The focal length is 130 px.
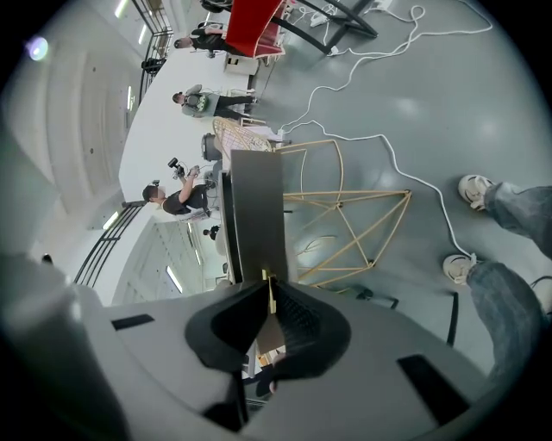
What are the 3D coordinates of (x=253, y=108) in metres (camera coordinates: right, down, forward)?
(-0.469, -2.367, 2.342)

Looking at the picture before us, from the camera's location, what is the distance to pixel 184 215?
130.2 centimetres

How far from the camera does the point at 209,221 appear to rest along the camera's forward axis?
5.939 m

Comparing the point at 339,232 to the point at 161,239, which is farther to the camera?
the point at 161,239

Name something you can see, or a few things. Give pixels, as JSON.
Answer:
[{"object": "small brass handle", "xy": [271, 289]}]

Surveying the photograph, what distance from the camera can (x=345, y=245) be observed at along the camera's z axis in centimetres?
75.2

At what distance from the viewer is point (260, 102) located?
1901mm

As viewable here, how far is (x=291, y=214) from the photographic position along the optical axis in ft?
4.337

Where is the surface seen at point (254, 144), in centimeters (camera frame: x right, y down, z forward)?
(-11.7, -41.4, 67.8)

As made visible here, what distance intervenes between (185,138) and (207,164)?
2.794 feet

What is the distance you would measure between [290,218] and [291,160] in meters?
0.583

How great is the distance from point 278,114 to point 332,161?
45.83 inches

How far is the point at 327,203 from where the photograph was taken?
0.852 meters

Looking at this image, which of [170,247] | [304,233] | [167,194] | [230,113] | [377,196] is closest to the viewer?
[377,196]

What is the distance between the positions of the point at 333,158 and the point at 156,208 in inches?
148.01

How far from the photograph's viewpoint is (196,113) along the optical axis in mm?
1870

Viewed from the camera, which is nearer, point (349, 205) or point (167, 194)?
point (349, 205)

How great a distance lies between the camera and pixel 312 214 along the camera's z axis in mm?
1014
